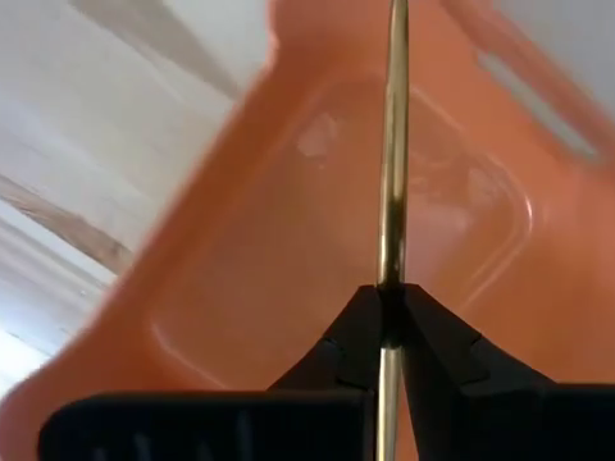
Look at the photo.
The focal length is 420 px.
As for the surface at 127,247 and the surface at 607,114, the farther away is the surface at 127,247.
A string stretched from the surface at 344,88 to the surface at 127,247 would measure 12 centimeters.
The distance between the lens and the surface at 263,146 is 18 centimeters.
